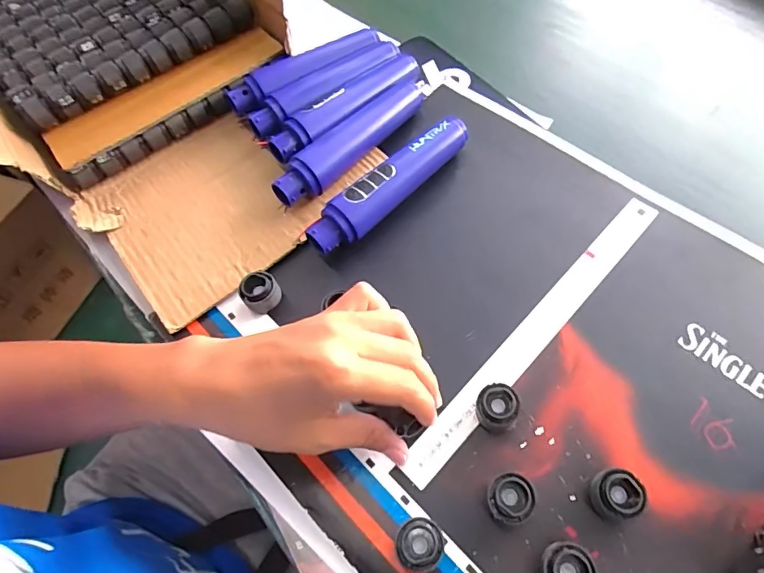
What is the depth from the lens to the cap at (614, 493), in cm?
28.8
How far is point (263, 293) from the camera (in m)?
0.364
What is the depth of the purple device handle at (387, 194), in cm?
41.5
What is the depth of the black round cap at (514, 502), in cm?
29.3
